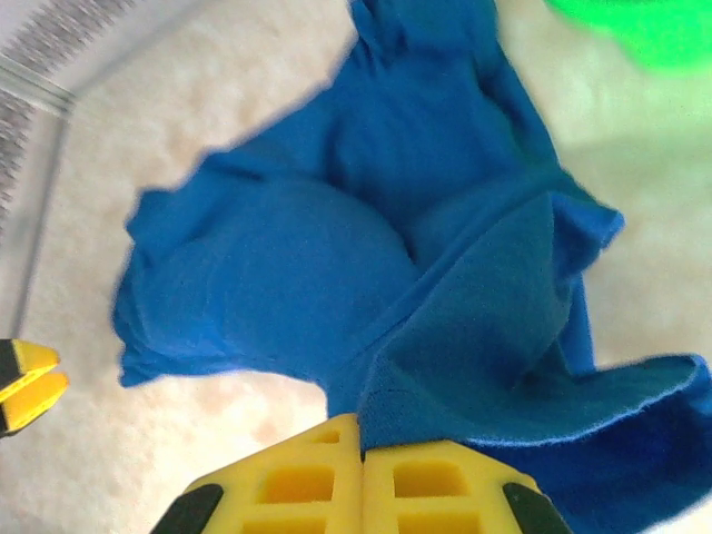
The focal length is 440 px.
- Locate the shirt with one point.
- x=279, y=279
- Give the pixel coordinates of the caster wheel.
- I can't answer that: there isn't a caster wheel in the photo.
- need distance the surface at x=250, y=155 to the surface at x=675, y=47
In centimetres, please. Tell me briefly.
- ~29.7 centimetres
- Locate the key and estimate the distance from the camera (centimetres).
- The camera can't see the key from here.
